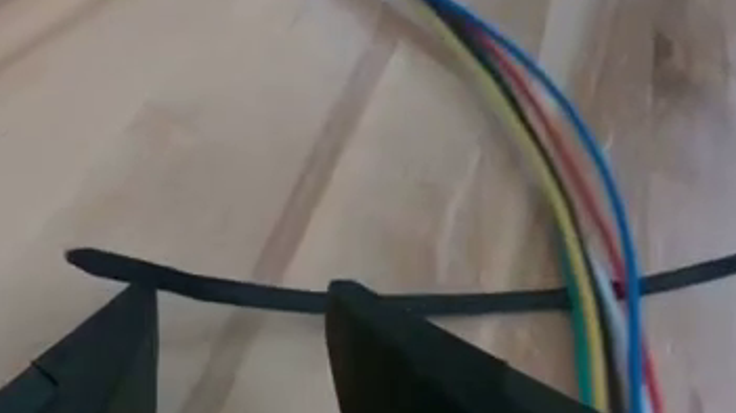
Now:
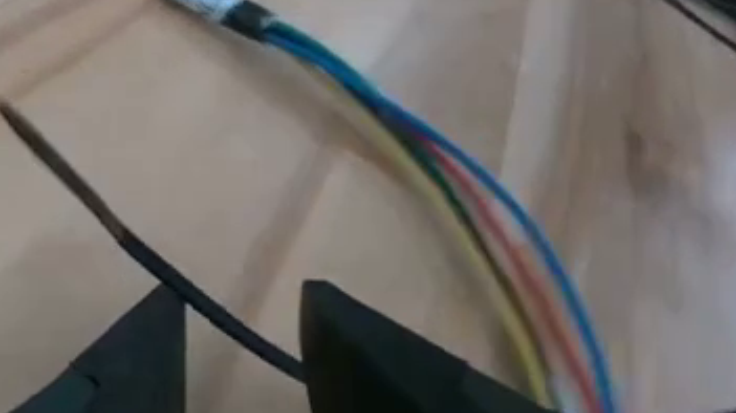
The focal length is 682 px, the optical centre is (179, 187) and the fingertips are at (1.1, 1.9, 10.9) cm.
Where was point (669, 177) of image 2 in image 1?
[691, 75]
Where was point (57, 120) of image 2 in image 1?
[147, 10]
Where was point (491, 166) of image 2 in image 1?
[533, 55]
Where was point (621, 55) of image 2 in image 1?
out of view
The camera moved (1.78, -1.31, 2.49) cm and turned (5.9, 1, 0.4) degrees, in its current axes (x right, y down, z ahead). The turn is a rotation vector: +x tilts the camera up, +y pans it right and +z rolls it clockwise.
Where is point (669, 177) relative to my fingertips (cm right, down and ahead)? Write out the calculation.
Match in image 1: (691, 75)
Lens distortion: small
Corrected for the turn = (691, 75) rotated by (-5.9, -1, -0.4) degrees = (666, 144)
Disparity in y = 144 - 177 = -33 px
Pixels from centre = 144 - 187 = -43 px
Depth = (focal length * move down - pixels from centre * move ahead) / disparity = (682 * (-1.31) - (-43) * 2.49) / (-33) = (-893.42 - (-107.07)) / (-33) = -786.35 / (-33) = 23.8 cm
Right of the camera ~ 17.3 cm
Down from the camera ~ -0.4 cm
Offset = (right, down, depth) - fingertips = (17.3, -0.4, 23.8) - (1.1, 1.9, 10.9) = (16.2, -2.3, 12.9) cm
Would closing now pinch that exact spot? no
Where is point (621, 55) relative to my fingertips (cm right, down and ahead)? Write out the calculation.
Match in image 1: out of view, so can't triangulate
Depth ~ 28.0 cm
Right of the camera ~ 18.3 cm
Down from the camera ~ -5.5 cm
Offset = (right, down, depth) - fingertips = (18.3, -5.5, 28.0) - (1.1, 1.9, 10.9) = (17.2, -7.4, 17.1) cm
Would closing now pinch that exact spot? no
